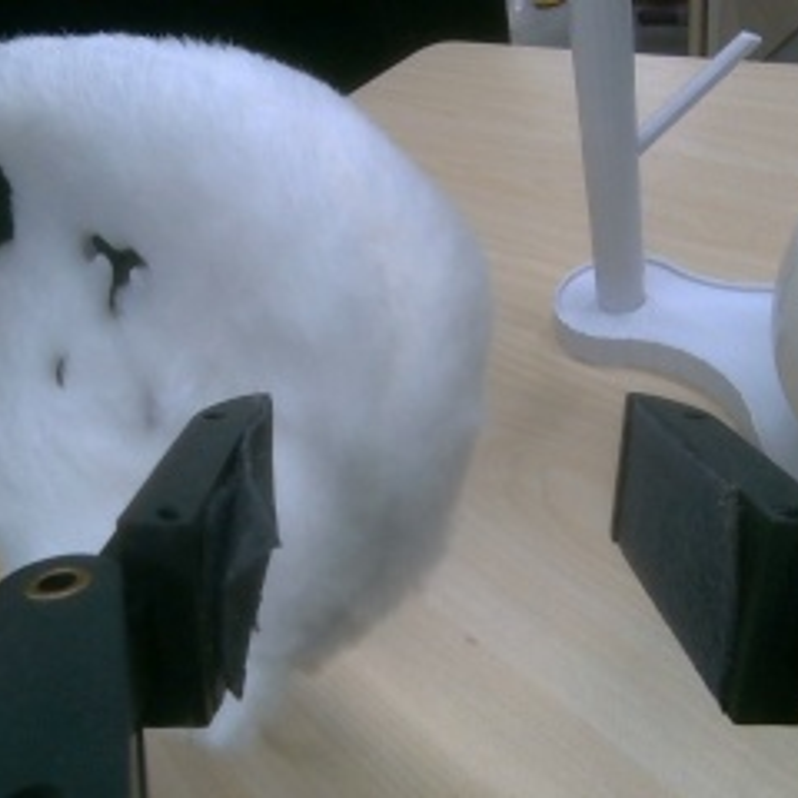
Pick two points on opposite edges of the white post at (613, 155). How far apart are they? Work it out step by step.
Real size ≈ 1.8 cm
Edges: (584, 157), (637, 154)
Apparent size = √((637 - 584)² + (157 - 154)²) = 53 px
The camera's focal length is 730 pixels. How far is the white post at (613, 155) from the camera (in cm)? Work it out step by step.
Depth = focal length · real size / apparent size = 730 · 1.8 / 53 = 24.8 cm
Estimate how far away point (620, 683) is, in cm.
21.1
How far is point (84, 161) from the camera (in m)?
0.147
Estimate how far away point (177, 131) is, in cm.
13.9
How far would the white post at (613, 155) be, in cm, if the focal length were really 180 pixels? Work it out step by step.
Depth = focal length · real size / apparent size = 180 · 1.8 / 53 = 6.1 cm
